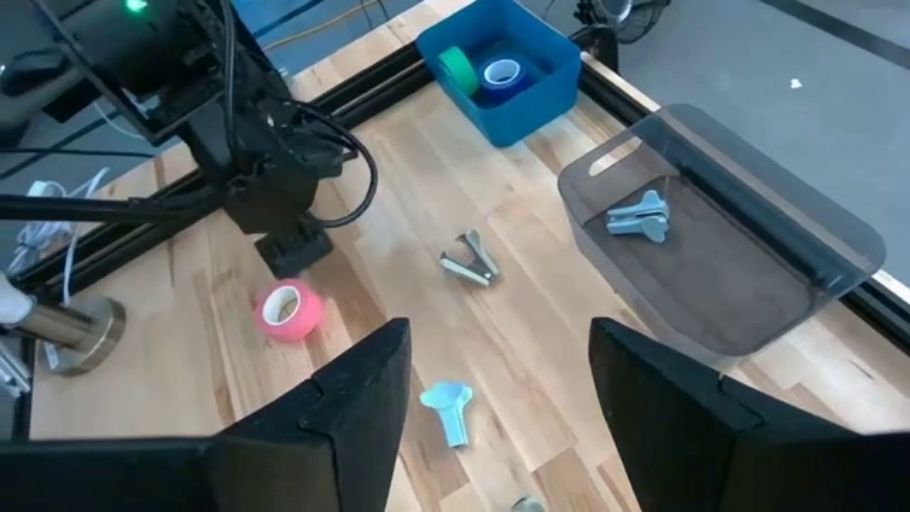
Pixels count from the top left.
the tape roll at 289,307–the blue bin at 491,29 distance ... 17 in
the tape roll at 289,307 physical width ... 2 in
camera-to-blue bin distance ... 24 in
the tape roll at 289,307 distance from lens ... 19 in
